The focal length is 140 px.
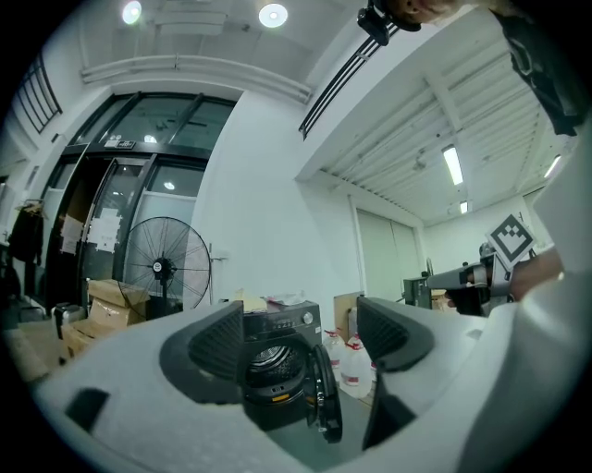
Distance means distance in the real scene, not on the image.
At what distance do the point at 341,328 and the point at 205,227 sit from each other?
2.074 metres

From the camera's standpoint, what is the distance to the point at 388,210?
298.3 cm

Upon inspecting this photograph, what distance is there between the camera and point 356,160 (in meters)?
1.873

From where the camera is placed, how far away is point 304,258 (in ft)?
5.561

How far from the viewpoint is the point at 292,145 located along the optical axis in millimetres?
2120

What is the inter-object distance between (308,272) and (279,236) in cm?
57.0

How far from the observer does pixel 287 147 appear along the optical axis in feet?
6.706

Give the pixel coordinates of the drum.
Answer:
(268, 359)

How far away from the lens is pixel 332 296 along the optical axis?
5.726ft

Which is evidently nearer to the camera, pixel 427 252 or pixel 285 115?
pixel 285 115

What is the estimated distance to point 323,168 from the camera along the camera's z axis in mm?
2082

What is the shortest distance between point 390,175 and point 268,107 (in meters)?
2.650

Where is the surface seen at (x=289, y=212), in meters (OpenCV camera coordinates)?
(-0.128, -0.289, 1.753)

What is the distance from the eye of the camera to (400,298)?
284.7 centimetres

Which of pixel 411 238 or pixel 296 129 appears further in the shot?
pixel 411 238

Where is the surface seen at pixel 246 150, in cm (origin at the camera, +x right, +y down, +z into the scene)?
(-72.3, -116.6, 168.4)

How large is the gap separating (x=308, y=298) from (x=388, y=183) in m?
2.536

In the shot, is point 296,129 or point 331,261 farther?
point 296,129
